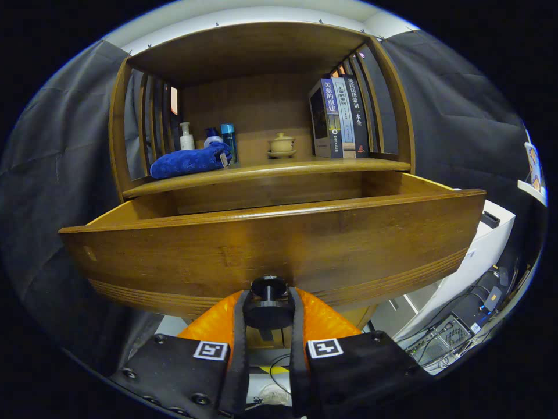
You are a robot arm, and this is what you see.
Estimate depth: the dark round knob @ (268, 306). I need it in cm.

10.3 cm

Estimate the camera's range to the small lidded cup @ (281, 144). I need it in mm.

516 mm

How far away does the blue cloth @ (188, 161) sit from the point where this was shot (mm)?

366 mm

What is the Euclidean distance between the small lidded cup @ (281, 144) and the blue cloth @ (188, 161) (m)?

0.268 m

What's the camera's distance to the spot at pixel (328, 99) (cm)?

37.1 cm

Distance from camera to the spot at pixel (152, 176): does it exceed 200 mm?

yes

